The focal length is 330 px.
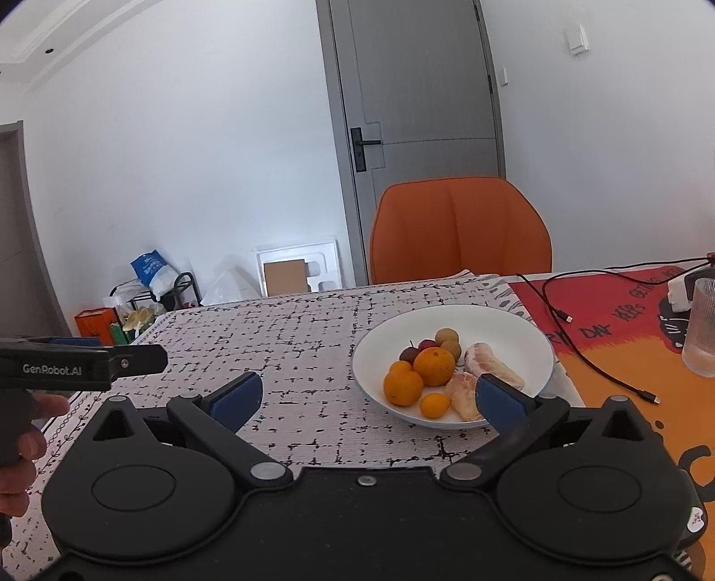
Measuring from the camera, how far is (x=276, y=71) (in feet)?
4.726

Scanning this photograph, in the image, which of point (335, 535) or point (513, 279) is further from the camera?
point (513, 279)

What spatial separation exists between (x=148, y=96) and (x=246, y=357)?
2.028m

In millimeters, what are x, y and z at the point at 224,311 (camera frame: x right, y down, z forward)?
(-273, 30, 596)

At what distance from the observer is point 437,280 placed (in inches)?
23.14

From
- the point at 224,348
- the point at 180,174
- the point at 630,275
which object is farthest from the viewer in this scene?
the point at 180,174

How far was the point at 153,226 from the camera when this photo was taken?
5.837ft

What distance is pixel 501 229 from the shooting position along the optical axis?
0.819m

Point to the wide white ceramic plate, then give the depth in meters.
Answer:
(451, 322), 0.403 meters

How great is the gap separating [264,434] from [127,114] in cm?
224.4

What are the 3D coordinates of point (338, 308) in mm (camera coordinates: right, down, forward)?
(-45, 21, 532)

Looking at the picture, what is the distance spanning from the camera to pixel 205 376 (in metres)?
0.387

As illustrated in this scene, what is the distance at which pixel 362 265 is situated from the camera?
6.044 ft

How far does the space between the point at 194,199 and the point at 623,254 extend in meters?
2.064

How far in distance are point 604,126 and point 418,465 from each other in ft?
3.404

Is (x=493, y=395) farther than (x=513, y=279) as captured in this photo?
No

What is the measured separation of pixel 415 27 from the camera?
1327 millimetres

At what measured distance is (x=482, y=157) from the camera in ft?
5.252
